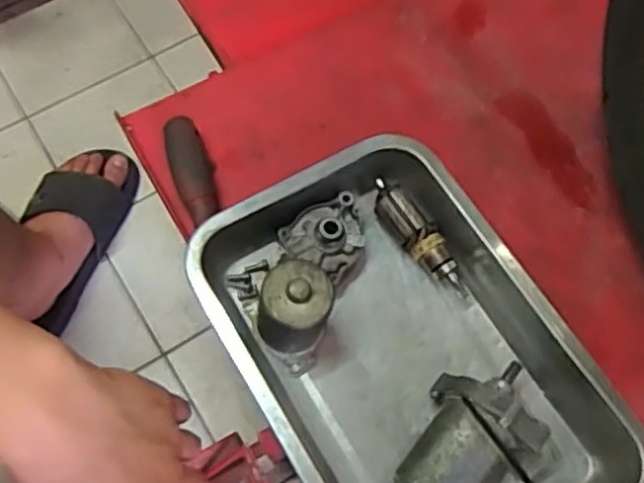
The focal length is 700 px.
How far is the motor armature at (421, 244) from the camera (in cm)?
53.6
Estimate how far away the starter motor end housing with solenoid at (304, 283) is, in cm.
50.8
